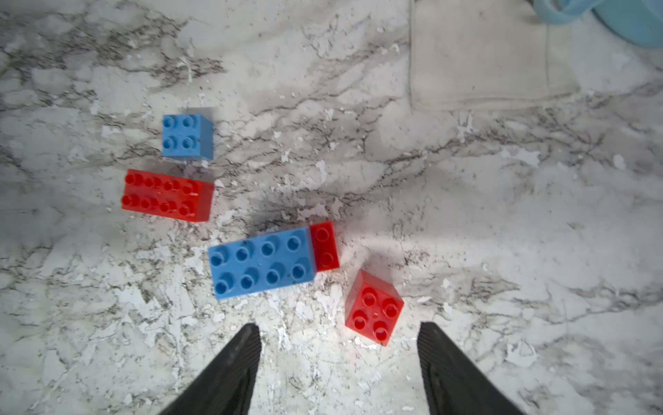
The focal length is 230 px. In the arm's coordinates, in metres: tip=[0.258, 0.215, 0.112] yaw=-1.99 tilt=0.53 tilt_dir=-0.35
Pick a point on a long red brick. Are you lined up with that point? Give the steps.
Long red brick: at (165, 196)
Where the gripper would land: (339, 277)
Gap right in the picture: about -0.143 m
Gap up in the picture: about 0.063 m
Picture right, in the arm's axes = (cos(yaw), sin(yaw)) = (cos(-1.99), sin(-1.99)) = (-0.407, -0.913)
Picture up, in the arm's axes = (-sin(yaw), cos(yaw)) = (0.913, -0.407)
Move = gap right * picture right + gap up * picture up = -0.143 * (-0.407, -0.913) + 0.063 * (0.913, -0.407) = (0.116, 0.105) m
Goal = tip + move = (0.258, 0.215) + (0.116, 0.105) = (0.374, 0.320) m
Length of the move = sqrt(0.116^2 + 0.105^2) = 0.156 m
Lined up (within 0.02 m)? 0.156 >= 0.02, so no
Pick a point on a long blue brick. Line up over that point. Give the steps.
Long blue brick: at (262, 262)
Where the gripper would land: (339, 277)
Gap right in the picture: about -0.047 m
Gap up in the picture: about 0.020 m
Picture right, in the arm's axes = (cos(yaw), sin(yaw)) = (cos(-1.99), sin(-1.99)) = (-0.407, -0.913)
Picture up, in the arm's axes = (-sin(yaw), cos(yaw)) = (0.913, -0.407)
Move = gap right * picture right + gap up * picture up = -0.047 * (-0.407, -0.913) + 0.020 * (0.913, -0.407) = (0.037, 0.035) m
Goal = tip + move = (0.258, 0.215) + (0.037, 0.035) = (0.295, 0.250) m
Length of the move = sqrt(0.037^2 + 0.035^2) = 0.051 m
Lined up to begin with (within 0.02 m)? 0.051 >= 0.02, so no
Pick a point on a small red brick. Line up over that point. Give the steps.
Small red brick: at (372, 306)
Where the gripper would land: (339, 277)
Gap right in the picture: about 0.023 m
Gap up in the picture: about -0.008 m
Picture right, in the arm's axes = (cos(yaw), sin(yaw)) = (cos(-1.99), sin(-1.99)) = (-0.407, -0.913)
Picture up, in the arm's axes = (-sin(yaw), cos(yaw)) = (0.913, -0.407)
Move = gap right * picture right + gap up * picture up = 0.023 * (-0.407, -0.913) + (-0.008) * (0.913, -0.407) = (-0.017, -0.018) m
Goal = tip + move = (0.258, 0.215) + (-0.017, -0.018) = (0.241, 0.197) m
Length of the move = sqrt((-0.017)^2 + (-0.018)^2) = 0.025 m
Lined up to begin with (within 0.02 m)? 0.025 >= 0.02, so no
